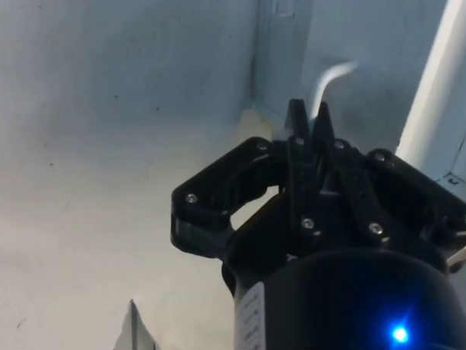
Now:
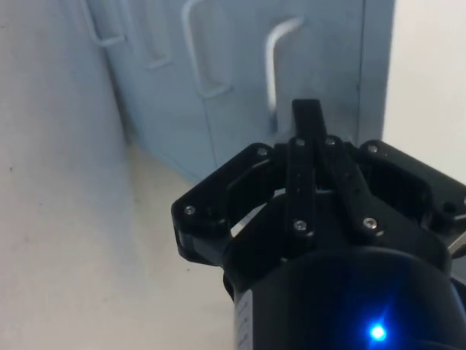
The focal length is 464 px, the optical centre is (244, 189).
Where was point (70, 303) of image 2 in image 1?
[155, 243]
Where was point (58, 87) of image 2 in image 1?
[213, 46]
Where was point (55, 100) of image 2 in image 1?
[207, 57]
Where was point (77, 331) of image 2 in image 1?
[151, 271]
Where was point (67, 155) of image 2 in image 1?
[199, 107]
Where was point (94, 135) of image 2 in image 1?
[223, 95]
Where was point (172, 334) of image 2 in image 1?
[215, 293]
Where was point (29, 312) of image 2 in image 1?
[125, 243]
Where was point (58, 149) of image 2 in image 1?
[195, 100]
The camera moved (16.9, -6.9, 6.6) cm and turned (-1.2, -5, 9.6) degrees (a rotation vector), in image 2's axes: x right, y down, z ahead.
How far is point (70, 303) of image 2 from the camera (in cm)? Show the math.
Same point in image 1: (155, 243)
Lens distortion: small
With the camera's turn undone = (155, 243) rotated by (1.2, 5, -9.6) degrees = (206, 243)
Disparity in x = 206 - 70 = 136 px
Pixels from centre = 206 - 244 = -38 px
Depth = (focal length · move right - pixels from centre · move ahead) / disparity = (464 · 16.9 - (-38) · 6.6) / 136 = (7841.6 - (-250.8)) / 136 = 8092.4 / 136 = 59.5 cm
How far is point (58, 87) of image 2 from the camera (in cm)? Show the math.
Same point in image 1: (213, 46)
Lens distortion: small
With the camera's turn undone = (213, 46) rotated by (1.2, 5, -9.6) degrees = (229, 40)
Disparity in x = 229 - 58 = 171 px
Pixels from centre = 229 - 244 = -15 px
Depth = (focal length · move right - pixels from centre · move ahead) / disparity = (464 · 16.9 - (-15) · 6.6) / 171 = (7841.6 - (-99)) / 171 = 7940.6 / 171 = 46.4 cm
